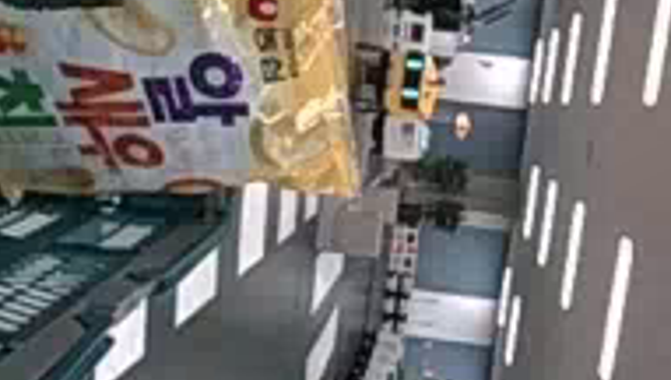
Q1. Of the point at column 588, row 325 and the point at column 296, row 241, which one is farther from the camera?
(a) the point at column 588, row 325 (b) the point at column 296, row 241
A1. (a)

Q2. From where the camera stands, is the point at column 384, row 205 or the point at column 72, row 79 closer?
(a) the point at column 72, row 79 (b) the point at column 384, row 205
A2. (a)

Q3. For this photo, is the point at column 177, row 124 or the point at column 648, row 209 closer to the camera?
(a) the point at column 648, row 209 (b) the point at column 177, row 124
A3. (b)

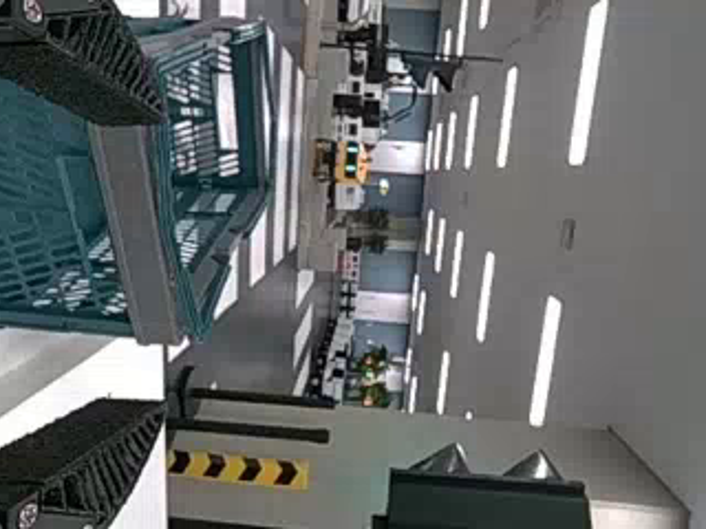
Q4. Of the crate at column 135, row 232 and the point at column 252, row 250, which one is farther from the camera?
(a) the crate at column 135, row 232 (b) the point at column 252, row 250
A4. (b)

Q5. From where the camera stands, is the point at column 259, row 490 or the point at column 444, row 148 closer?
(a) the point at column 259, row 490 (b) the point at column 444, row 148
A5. (a)

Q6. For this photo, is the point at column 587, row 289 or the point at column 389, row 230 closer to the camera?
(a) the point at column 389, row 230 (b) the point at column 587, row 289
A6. (b)

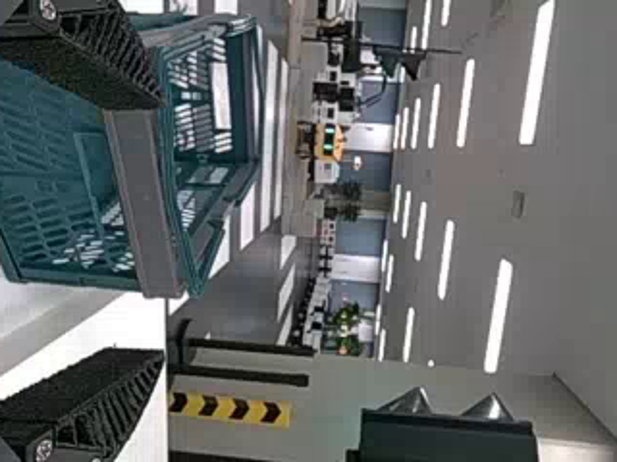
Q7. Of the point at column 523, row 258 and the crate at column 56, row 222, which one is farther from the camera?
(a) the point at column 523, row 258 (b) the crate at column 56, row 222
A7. (a)

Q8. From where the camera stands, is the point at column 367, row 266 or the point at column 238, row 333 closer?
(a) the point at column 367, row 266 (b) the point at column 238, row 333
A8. (b)

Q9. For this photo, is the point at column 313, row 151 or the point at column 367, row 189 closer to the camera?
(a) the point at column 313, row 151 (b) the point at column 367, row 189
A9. (a)

